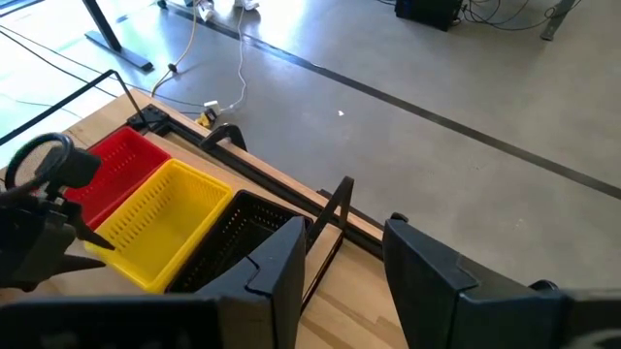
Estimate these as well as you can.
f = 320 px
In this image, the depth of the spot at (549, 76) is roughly 2.22 m.
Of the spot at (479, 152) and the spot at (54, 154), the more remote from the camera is the spot at (479, 152).
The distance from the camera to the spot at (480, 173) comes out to 1.71 m.
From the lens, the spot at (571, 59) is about 2.33 m away.
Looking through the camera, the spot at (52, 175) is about 0.28 m away.
